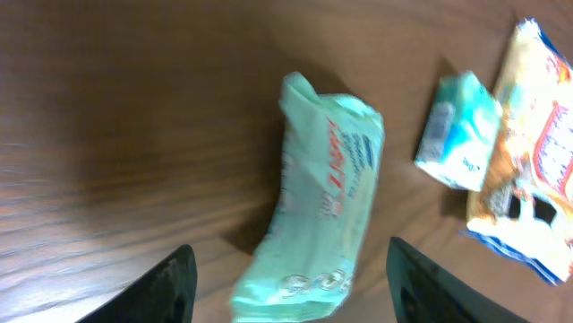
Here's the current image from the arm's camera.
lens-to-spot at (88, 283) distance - 11.7 centimetres
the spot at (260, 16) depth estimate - 15.1 centimetres
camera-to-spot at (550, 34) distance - 35.4 centimetres
